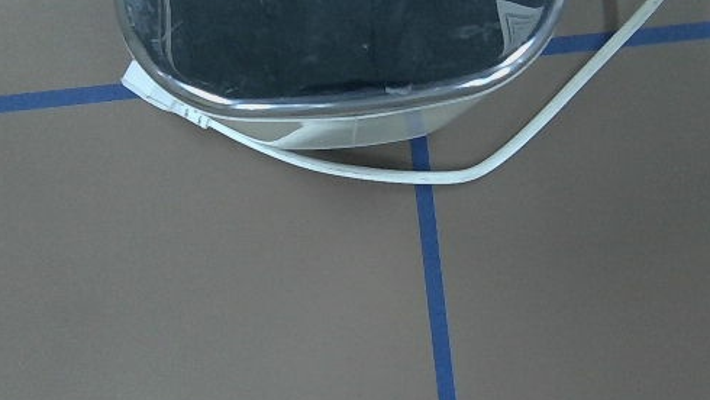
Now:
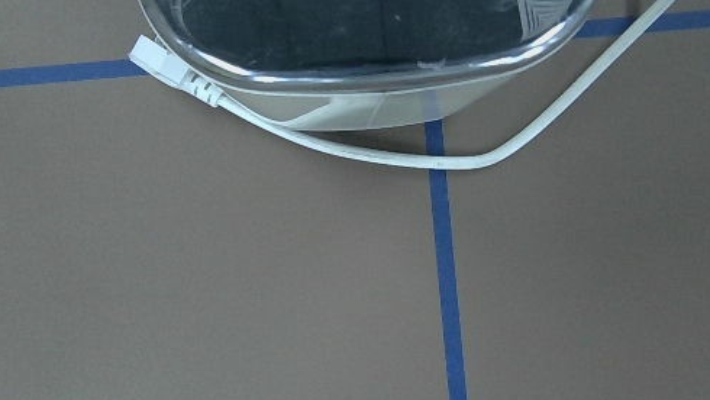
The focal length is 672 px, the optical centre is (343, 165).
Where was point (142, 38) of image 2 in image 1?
[133, 63]
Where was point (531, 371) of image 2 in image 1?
[519, 380]
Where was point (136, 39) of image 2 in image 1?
[128, 65]
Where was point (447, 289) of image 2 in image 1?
[435, 301]
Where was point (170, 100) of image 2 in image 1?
[162, 123]
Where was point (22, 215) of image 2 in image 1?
[20, 236]
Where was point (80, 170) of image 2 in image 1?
[76, 191]
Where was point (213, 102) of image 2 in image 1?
[204, 123]
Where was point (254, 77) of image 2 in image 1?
[232, 105]
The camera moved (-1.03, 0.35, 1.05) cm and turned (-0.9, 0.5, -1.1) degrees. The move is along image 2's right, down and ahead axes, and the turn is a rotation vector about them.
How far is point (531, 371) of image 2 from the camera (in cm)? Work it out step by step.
Match in image 1: (519, 380)
Lens distortion: small
With the camera's turn undone = (519, 380) rotated by (0.9, -0.5, 1.1) degrees = (508, 371)
Shift in x = 508 - 531 = -23 px
Pixels from centre = 508 - 343 = 165 px
Depth = (focal length × move right - pixels from centre × move ahead) / shift = (672 × (-1.03) - 165 × 1.05) / (-23) = (-692.16 - 173.25) / (-23) = -865.41 / (-23) = 37.6 cm
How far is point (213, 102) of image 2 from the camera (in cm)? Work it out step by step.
Match in image 1: (204, 123)
Lens distortion: small
With the camera's turn undone = (204, 123) rotated by (0.9, -0.5, 1.1) degrees = (199, 110)
Shift in x = 199 - 213 = -14 px
Pixels from centre = 199 - 343 = -144 px
Depth = (focal length × move right - pixels from centre × move ahead) / shift = (672 × (-1.03) - (-144) × 1.05) / (-14) = (-692.16 - (-151.2)) / (-14) = -540.96 / (-14) = 38.6 cm
